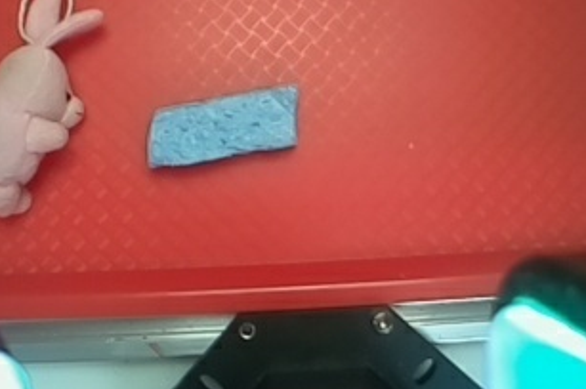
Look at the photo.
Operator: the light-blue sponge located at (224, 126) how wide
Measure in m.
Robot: Somewhere near 0.026 meters.
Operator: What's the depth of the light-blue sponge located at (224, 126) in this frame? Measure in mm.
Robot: Somewhere near 270 millimeters.
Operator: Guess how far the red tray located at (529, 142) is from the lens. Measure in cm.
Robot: Roughly 29.3 centimeters.
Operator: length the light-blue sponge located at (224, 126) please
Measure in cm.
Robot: About 6.4 centimeters, I think.
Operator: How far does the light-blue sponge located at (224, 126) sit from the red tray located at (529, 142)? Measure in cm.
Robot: Somewhere around 14.3 centimeters.
